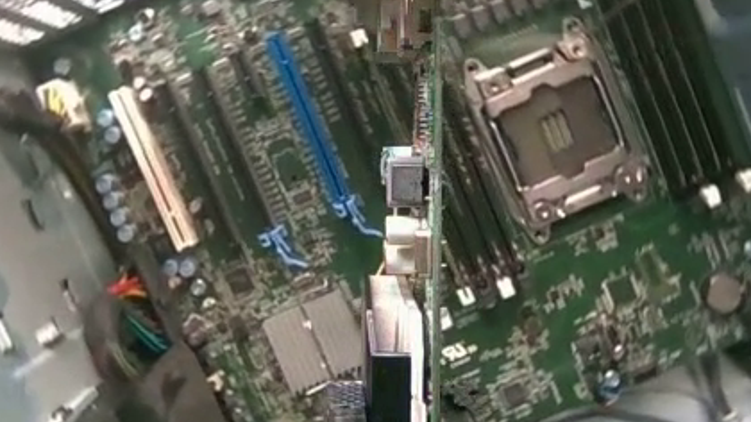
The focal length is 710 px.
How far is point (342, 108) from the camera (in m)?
0.359
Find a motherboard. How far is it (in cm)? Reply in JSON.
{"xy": [612, 242], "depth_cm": 37.0}
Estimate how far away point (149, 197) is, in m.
0.363
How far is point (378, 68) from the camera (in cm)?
35.6
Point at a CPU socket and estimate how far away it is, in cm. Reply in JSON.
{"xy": [556, 126], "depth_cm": 36.4}
